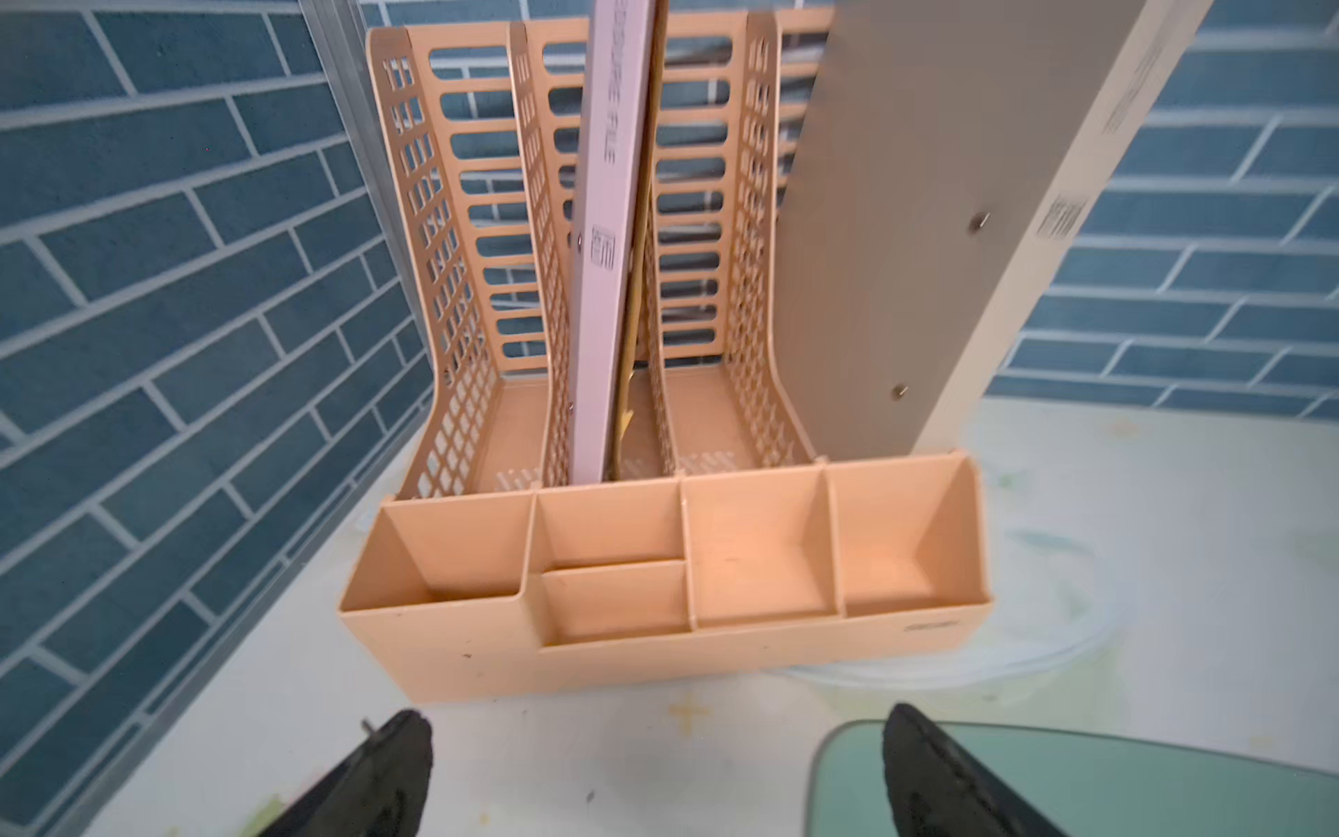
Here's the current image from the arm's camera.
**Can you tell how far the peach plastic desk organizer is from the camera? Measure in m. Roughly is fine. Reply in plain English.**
The depth is 0.29 metres.

